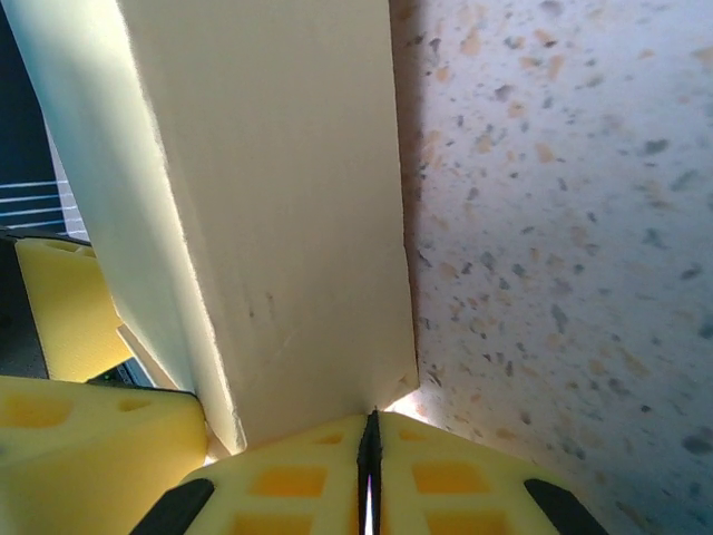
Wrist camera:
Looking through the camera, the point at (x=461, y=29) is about 0.07 m away.
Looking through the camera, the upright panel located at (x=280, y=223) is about 0.07 m away.
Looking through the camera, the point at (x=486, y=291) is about 0.08 m away.
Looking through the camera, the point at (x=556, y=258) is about 0.07 m away.
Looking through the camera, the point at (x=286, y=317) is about 0.08 m away.
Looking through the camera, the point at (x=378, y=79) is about 0.08 m away.
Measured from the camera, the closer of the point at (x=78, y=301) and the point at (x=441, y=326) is the point at (x=441, y=326).
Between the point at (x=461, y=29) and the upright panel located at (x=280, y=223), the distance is 0.04 m.
